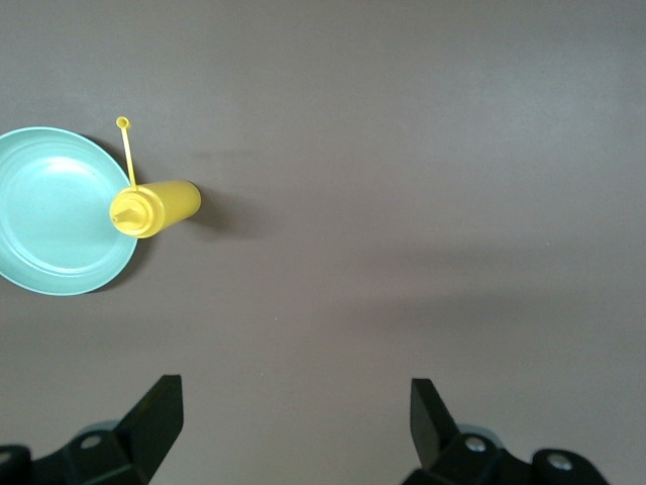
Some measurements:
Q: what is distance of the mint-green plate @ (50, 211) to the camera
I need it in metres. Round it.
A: The mint-green plate @ (50, 211) is at a depth of 0.47m.
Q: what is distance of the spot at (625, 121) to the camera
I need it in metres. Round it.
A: The spot at (625, 121) is at a depth of 0.50m.
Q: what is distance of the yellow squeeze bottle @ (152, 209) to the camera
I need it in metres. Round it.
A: The yellow squeeze bottle @ (152, 209) is at a depth of 0.34m.
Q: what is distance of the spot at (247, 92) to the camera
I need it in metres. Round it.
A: The spot at (247, 92) is at a depth of 0.47m.
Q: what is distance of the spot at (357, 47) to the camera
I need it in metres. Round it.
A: The spot at (357, 47) is at a depth of 0.46m.
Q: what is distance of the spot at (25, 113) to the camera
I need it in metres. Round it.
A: The spot at (25, 113) is at a depth of 0.46m.
